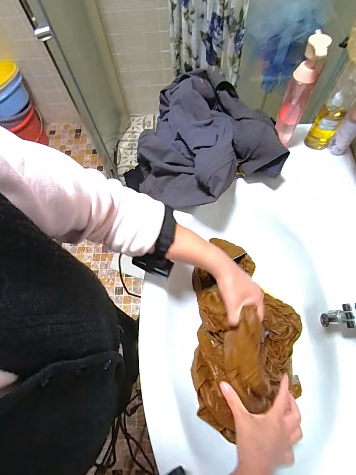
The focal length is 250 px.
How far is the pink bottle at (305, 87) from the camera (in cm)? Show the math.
Edges: (325, 33), (279, 138)
Physical size ≈ 24.9 cm
Apparent size = √((325 - 279)² + (138 - 33)²) = 115 px
Depth = focal length × physical size / apparent size = 250 × 24.9 / 115 = 54.1 cm
